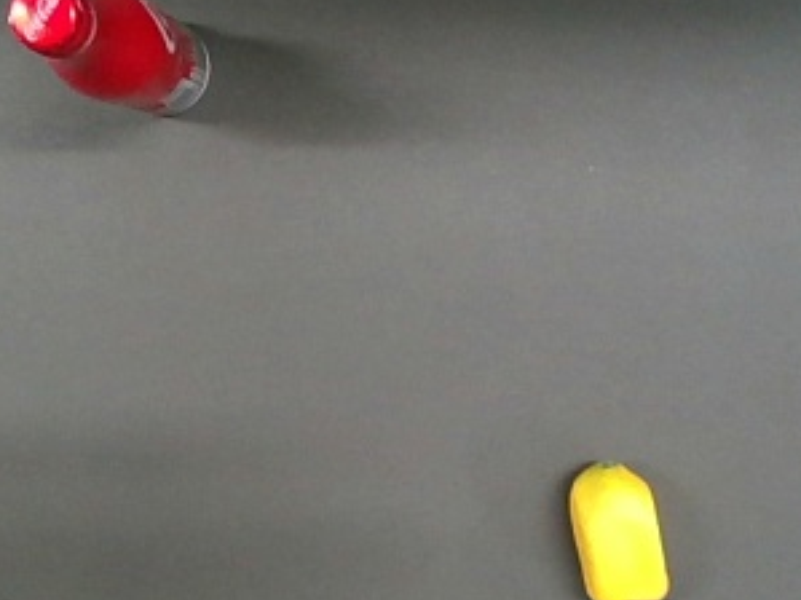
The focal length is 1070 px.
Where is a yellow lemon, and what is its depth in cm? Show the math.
Location: (620, 539)
Edge pixels: (575, 545), (659, 528)
Span in the image = sqrt((659 - 575)^2 + (545 - 528)^2) = 86 px
Physical span ≈ 4.7 cm
Depth = focal length * physical span / span in the image = 1070 * 4.7 / 86 = 58.5 cm
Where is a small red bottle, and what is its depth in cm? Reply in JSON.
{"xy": [105, 49], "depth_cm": 43.7}
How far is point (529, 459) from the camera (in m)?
0.619
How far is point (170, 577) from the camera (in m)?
0.630
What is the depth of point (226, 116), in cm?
60.1
